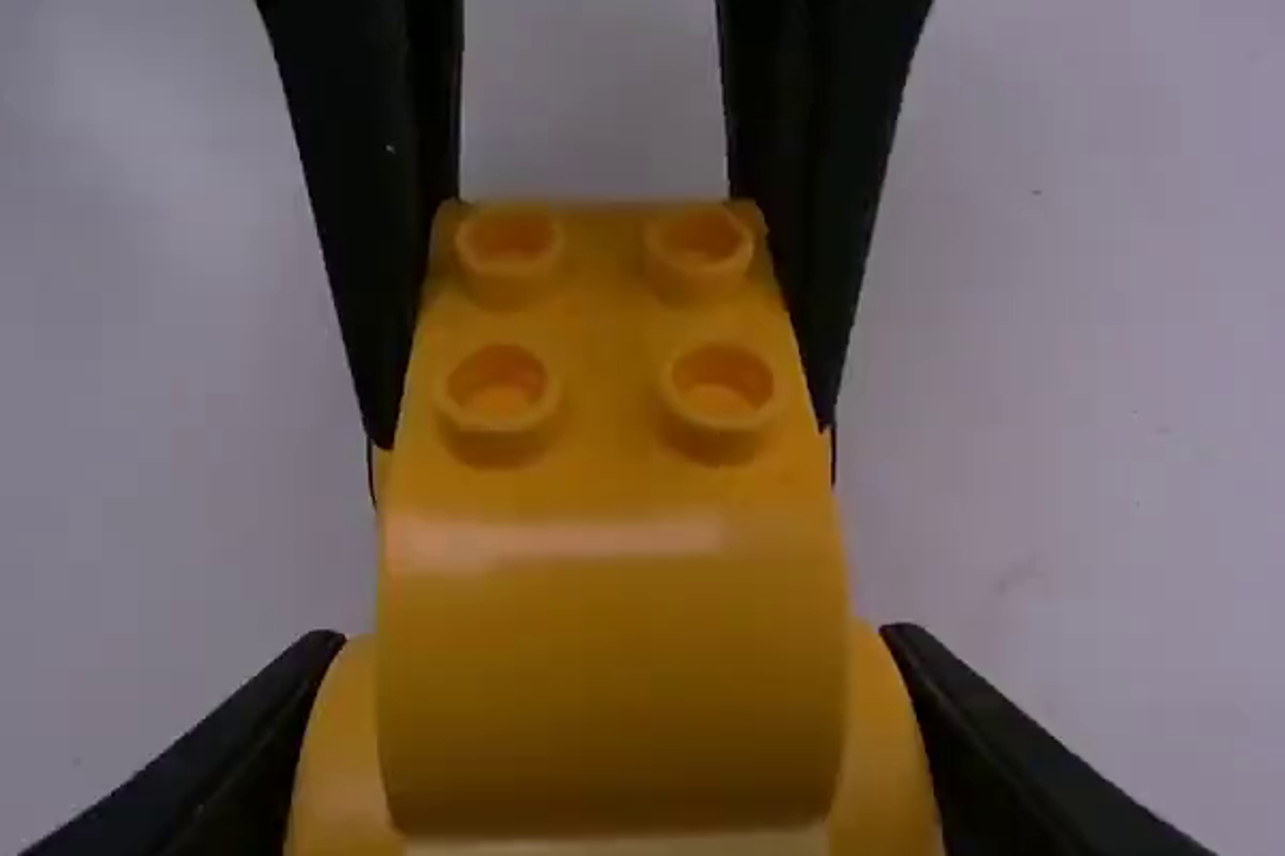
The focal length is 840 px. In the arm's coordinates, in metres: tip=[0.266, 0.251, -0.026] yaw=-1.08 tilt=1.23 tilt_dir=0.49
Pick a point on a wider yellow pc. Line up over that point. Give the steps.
Wider yellow pc: pixel (341, 788)
Spot straight below the gripper: (625, 677)
Gap right in the picture ≈ -0.023 m
Gap up in the picture ≈ -0.020 m
Picture right, in the arm's axes = (cos(yaw), sin(yaw)) = (cos(-1.08), sin(-1.08)) = (0.471, -0.882)
Picture up, in the arm's axes = (-sin(yaw), cos(yaw)) = (0.882, 0.471)
Move = gap right × picture right + gap up × picture up = -0.023 × (0.471, -0.882) + (-0.020) × (0.882, 0.471) = (-0.028, 0.011) m
Goal = tip + move = (0.266, 0.251) + (-0.028, 0.011) = (0.238, 0.262) m
Length of the move = √((-0.028)² + 0.011²) = 0.030 m
Lined up before the move (within 0.02 m)? 0.030 ≥ 0.02, so no
